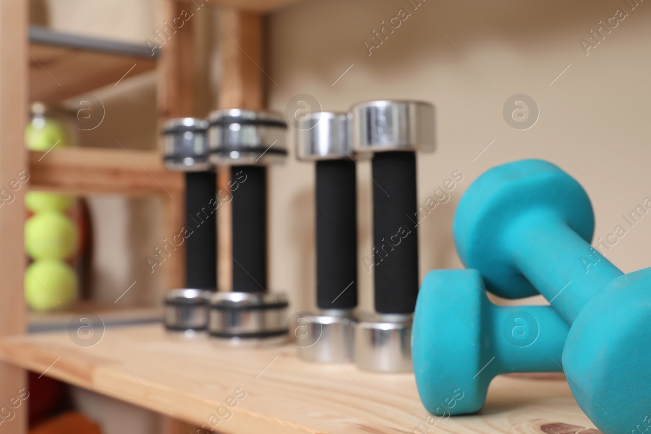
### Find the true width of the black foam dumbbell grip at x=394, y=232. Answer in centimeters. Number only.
3.0

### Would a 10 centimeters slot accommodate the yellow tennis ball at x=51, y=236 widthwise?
Yes

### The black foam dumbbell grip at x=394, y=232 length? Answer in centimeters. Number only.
11.2

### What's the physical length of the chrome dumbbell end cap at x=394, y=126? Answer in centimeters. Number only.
5.6

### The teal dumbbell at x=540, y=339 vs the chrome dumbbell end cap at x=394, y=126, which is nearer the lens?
teal dumbbell

